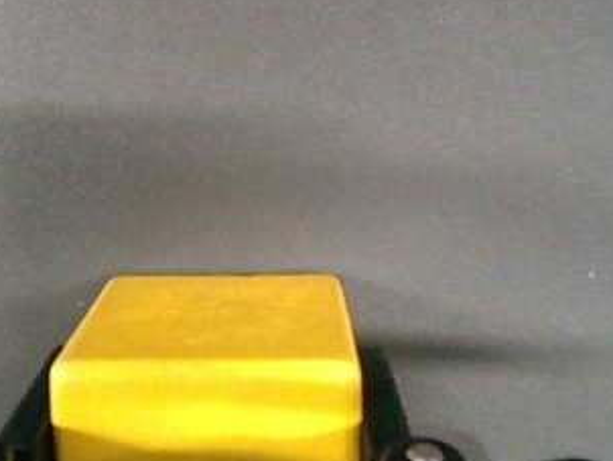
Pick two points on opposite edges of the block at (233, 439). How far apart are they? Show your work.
Physical span ≈ 4.9 cm
Endpoints: (55, 439), (364, 439)
Span in pixels = 364 - 55 = 309 px
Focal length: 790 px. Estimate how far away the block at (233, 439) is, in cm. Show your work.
Depth = focal length · physical span / span in pixels = 790 · 4.9 / 309 = 12.5 cm
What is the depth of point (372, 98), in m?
0.164
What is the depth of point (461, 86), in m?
0.164
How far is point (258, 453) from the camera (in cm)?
12.2
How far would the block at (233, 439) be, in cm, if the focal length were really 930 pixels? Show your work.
Depth = focal length · physical span / span in pixels = 930 · 4.9 / 309 = 14.7 cm
